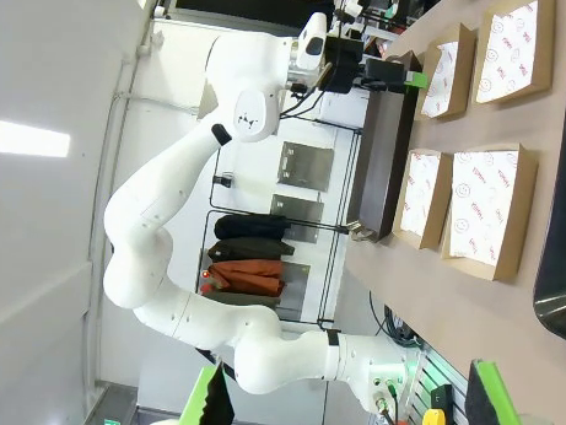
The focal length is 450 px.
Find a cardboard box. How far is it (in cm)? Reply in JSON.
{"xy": [521, 194], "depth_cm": 43.6}
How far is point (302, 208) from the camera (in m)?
4.410
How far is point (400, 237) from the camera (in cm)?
72.9
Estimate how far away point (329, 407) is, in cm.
409.7
